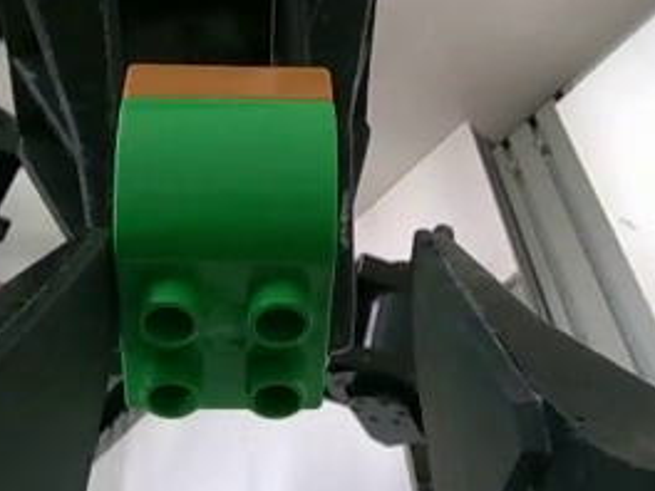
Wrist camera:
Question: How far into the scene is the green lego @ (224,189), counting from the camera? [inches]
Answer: 5.5

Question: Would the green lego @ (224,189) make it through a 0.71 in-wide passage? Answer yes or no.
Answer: no

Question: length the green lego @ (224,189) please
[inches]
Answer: 1.9

